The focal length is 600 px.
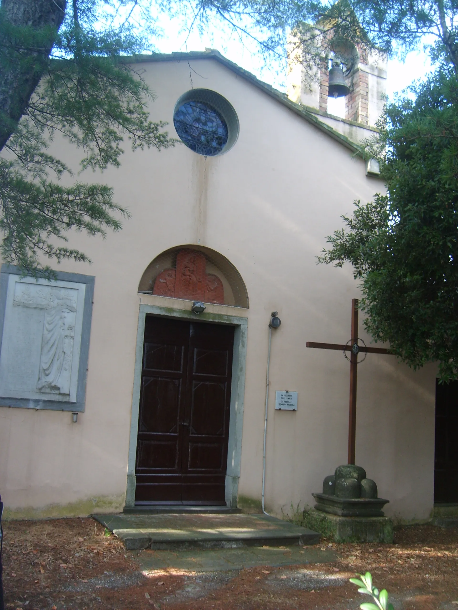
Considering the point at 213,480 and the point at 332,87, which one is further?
the point at 332,87

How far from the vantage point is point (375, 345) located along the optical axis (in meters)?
8.86

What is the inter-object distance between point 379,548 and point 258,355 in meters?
2.78

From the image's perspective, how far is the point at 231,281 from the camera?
8.23 m

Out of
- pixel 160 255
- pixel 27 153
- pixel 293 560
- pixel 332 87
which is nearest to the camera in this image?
pixel 27 153

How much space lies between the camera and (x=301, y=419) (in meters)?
8.24

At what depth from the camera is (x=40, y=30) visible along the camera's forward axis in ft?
14.3

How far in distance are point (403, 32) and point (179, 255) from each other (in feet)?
12.5

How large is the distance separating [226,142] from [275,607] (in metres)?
6.09

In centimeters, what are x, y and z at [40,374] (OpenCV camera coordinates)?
(-213, 79, 675)

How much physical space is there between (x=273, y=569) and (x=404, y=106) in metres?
5.27

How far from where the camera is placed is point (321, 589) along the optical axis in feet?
16.8

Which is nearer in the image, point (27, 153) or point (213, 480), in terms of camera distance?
point (27, 153)

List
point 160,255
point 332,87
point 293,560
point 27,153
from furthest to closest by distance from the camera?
point 332,87 > point 160,255 > point 293,560 > point 27,153

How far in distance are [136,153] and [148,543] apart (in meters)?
4.64

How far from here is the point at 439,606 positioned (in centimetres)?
486

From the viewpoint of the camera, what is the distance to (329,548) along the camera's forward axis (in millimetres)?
6586

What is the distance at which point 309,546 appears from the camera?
6559 mm

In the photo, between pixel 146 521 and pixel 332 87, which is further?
pixel 332 87

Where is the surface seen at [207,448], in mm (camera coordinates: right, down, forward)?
(-286, 1906, 7891)

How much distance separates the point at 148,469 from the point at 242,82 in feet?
17.9

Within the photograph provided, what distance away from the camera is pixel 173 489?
7.62m

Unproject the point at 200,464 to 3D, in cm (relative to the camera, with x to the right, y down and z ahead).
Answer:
(-38, 209, 783)
